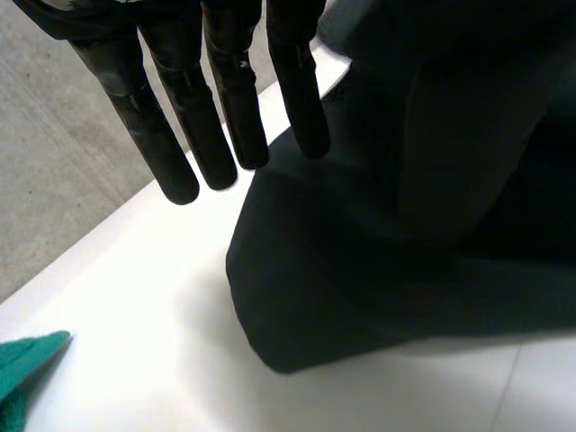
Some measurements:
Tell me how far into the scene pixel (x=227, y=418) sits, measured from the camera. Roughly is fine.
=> 124 mm
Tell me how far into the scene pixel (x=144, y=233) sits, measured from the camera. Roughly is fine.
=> 342 mm
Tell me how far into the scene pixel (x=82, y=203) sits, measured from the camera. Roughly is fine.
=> 503 mm
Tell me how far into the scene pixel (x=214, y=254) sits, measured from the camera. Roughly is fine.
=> 226 mm
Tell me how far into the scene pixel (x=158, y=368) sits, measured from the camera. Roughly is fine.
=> 164 mm
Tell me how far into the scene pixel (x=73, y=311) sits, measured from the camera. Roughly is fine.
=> 278 mm
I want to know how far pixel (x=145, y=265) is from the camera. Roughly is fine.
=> 274 mm
